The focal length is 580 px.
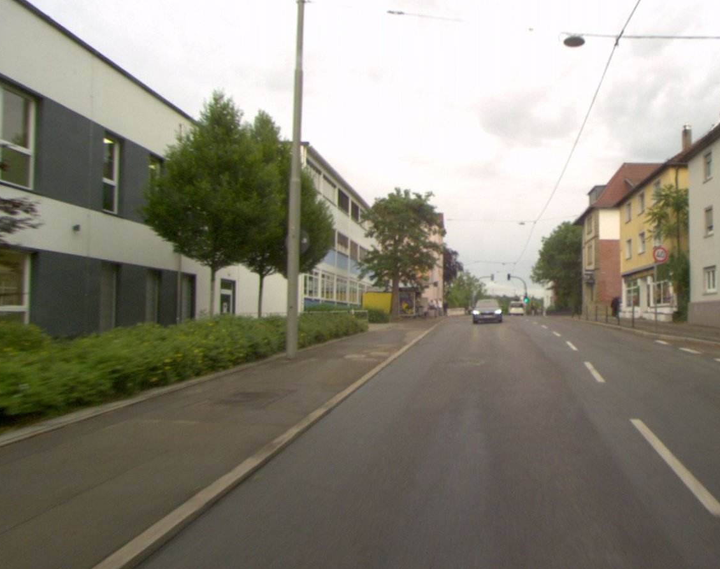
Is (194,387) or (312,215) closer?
(194,387)

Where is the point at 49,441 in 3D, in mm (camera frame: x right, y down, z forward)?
(-3211, 1703, 7100)

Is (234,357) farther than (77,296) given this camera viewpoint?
No

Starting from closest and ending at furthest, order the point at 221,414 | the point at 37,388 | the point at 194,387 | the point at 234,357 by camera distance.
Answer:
1. the point at 37,388
2. the point at 221,414
3. the point at 194,387
4. the point at 234,357

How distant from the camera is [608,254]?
174 ft

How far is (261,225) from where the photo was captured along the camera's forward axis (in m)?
18.8

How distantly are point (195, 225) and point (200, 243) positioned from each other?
61 centimetres

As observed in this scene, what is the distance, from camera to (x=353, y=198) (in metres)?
48.9

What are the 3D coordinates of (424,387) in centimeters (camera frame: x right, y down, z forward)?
(124, 184, 1028)

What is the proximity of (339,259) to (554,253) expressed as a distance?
3418 centimetres

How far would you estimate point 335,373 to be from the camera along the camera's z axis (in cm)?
1213

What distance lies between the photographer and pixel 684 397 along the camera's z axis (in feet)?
26.5

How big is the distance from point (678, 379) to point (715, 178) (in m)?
20.3

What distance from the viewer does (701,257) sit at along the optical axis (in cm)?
2702

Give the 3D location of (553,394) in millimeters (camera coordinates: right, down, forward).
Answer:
(3168, 1777, 8905)

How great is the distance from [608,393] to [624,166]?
56.1m

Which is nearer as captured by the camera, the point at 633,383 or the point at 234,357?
the point at 633,383

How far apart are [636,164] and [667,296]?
99.0ft

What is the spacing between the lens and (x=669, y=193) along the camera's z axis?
31648 millimetres

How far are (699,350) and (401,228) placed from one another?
95.2ft

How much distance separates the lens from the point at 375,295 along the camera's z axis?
53.2m

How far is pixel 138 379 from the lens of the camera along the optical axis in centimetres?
911

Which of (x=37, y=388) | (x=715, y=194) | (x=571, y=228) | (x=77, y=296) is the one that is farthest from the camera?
(x=571, y=228)
